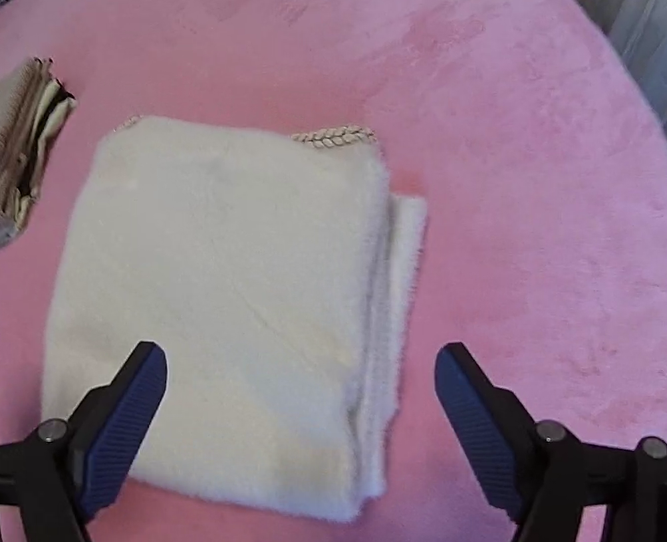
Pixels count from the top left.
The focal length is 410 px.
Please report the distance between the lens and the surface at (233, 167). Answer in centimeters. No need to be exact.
32 centimeters.

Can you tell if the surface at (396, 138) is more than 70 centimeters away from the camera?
No.

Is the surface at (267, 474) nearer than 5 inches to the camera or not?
No.

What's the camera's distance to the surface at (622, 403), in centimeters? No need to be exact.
24 centimeters.

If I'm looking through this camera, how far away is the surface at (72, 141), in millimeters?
462 millimeters.

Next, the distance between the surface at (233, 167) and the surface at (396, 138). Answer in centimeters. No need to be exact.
15 centimeters.

